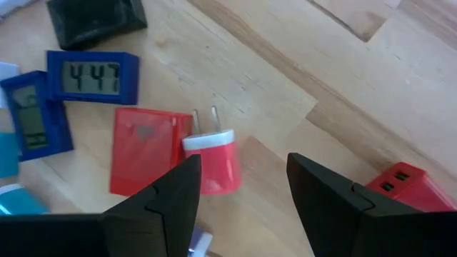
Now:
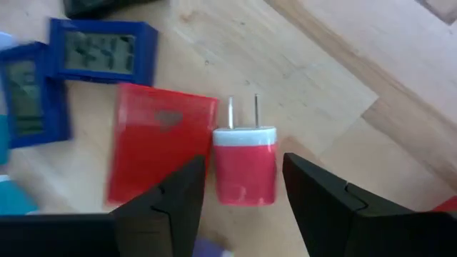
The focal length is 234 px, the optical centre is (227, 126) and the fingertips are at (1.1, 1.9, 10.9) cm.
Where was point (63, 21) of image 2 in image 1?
[57, 52]
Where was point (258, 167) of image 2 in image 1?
[221, 161]
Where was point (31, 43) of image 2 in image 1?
[32, 72]
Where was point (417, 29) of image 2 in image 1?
[343, 47]
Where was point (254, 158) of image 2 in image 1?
[217, 155]
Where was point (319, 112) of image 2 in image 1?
[272, 116]
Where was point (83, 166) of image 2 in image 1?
[85, 173]
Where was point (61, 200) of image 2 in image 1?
[67, 202]
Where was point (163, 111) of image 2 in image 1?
[144, 126]
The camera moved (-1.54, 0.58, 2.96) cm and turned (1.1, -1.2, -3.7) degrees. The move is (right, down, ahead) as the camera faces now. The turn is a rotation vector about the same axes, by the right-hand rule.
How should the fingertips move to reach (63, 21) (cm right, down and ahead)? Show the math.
Same point in image 1: (57, 52)
Lens distortion: small
Corrected for the turn = (57, 52) rotated by (-1.1, 1.2, 3.7) degrees = (70, 48)
Parallax in y = 48 - 21 = 27 px
Pixels from centre = 48 - 126 = -78 px
Depth = (focal length * move down - pixels from centre * move ahead) / parallax = (234 * 0.58 - (-78) * 2.96) / 27 = (135.72 - (-230.88)) / 27 = 366.6 / 27 = 13.6 cm
Right of the camera: about -9.7 cm
Down from the camera: about -6.3 cm
From the fingertips = (right, down, depth) - fingertips = (-9.7, -6.3, 13.6) - (1.1, 1.9, 10.9) = (-10.8, -8.2, 2.7) cm
Between the fingers? no
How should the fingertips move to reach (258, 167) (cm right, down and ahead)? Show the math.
Same point in image 1: (221, 161)
Lens distortion: small
Corrected for the turn = (221, 161) rotated by (-1.1, 1.2, 3.7) degrees = (223, 165)
Parallax in x = 223 - 258 = -35 px
Pixels from centre = 223 - 227 = -4 px
Depth = (focal length * move right - pixels from centre * move ahead) / parallax = (234 * (-1.54) - (-4) * 2.96) / (-35) = (-360.36 - (-11.84)) / (-35) = -348.52 / (-35) = 10.0 cm
Right of the camera = (x - centre x) * depth / focal length = (258 - 227) * 10.0 / 234 = 1.3 cm
Down from the camera = (y - centre y) * depth / focal length = (167 - 126) * 10.0 / 234 = 1.8 cm
From the fingertips = (right, down, depth) - fingertips = (1.3, 1.8, 10.0) - (1.1, 1.9, 10.9) = (0.2, -0.1, -0.9) cm
Between the fingers? yes
